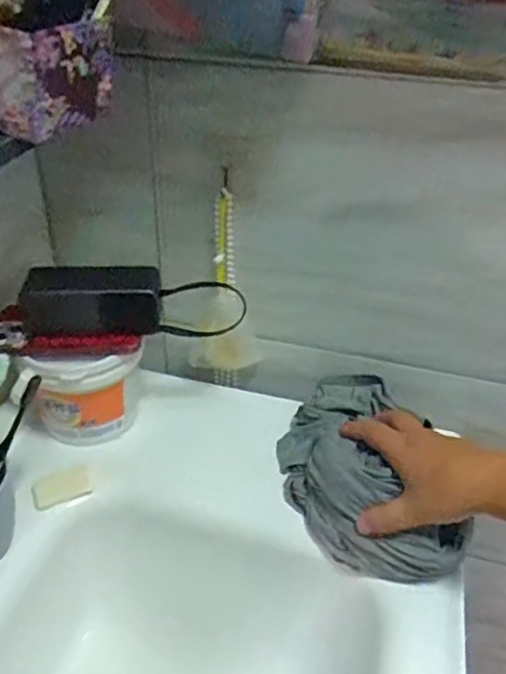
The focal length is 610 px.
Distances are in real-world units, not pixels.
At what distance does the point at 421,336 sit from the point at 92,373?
0.353 meters

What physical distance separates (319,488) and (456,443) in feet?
0.432

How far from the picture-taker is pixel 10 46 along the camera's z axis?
14.52 inches

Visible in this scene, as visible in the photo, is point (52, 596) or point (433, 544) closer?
point (433, 544)

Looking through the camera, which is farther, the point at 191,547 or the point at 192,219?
the point at 192,219

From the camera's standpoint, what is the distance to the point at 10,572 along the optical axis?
0.566 meters

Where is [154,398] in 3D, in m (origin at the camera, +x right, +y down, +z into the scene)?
(-0.117, 0.073, 0.724)

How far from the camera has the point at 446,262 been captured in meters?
0.608

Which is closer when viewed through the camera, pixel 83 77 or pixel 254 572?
pixel 83 77

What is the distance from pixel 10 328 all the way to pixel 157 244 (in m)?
0.186

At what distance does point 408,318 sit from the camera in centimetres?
66.5

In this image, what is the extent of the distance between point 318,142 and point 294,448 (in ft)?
1.023

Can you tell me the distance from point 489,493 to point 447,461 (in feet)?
0.148

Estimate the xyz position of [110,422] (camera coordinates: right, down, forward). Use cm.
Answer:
(-15.2, 9.1, 64.7)

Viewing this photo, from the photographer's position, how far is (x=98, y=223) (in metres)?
0.673

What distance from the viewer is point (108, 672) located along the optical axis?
56.4 centimetres

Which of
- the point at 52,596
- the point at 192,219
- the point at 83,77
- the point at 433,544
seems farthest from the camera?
the point at 192,219

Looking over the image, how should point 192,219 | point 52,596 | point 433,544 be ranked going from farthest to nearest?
point 192,219 > point 52,596 > point 433,544

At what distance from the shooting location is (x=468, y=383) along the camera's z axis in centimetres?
67.3

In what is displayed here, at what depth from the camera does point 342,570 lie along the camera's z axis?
0.563 metres

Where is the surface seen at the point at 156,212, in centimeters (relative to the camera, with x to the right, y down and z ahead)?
(-10.6, -13.7, 65.5)

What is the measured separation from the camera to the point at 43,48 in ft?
1.225

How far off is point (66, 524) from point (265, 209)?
36.9cm
